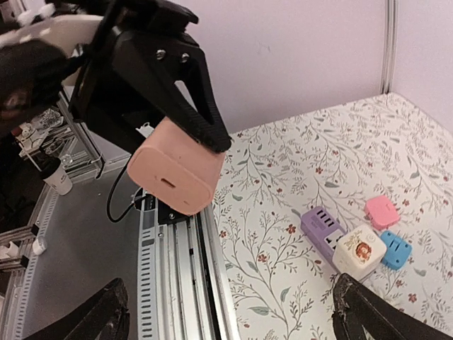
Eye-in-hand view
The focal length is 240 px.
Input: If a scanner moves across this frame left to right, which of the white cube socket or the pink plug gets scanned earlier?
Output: the pink plug
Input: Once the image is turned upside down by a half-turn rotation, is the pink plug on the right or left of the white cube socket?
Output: right
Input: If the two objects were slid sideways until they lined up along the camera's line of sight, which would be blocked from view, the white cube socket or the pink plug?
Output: the white cube socket
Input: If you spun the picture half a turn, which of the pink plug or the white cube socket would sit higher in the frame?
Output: the white cube socket
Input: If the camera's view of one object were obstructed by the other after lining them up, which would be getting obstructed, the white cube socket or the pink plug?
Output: the white cube socket
